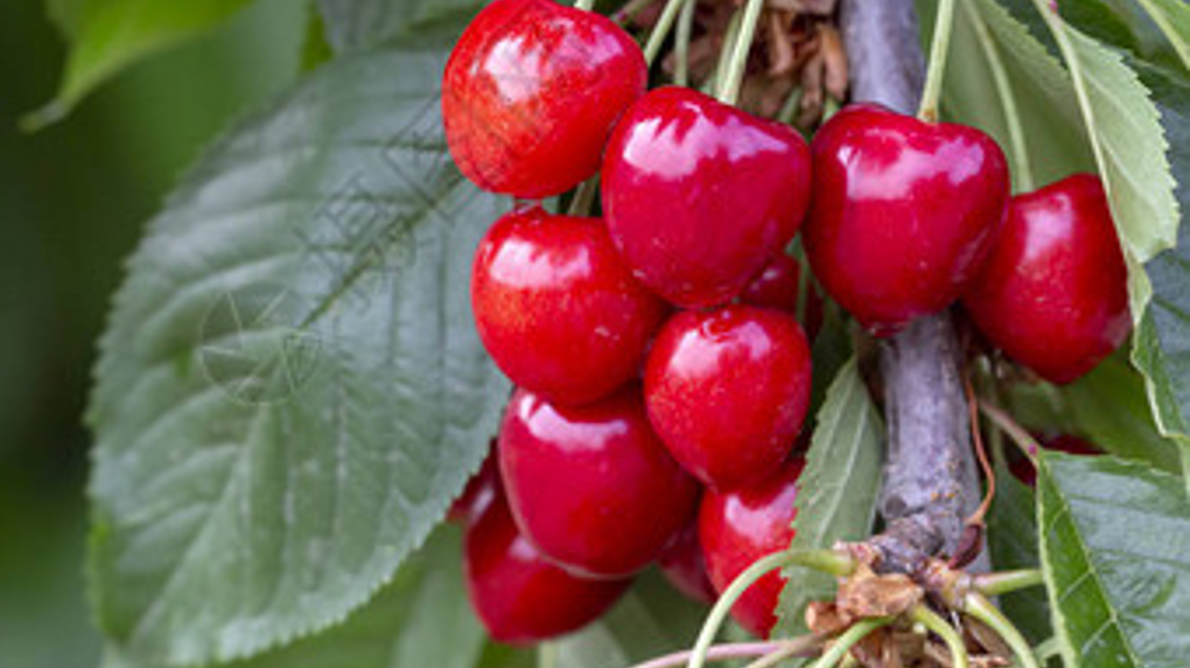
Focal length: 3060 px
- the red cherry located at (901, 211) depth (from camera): 316mm.
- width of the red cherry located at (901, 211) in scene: 22mm.
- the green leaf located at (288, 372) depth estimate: 377mm.
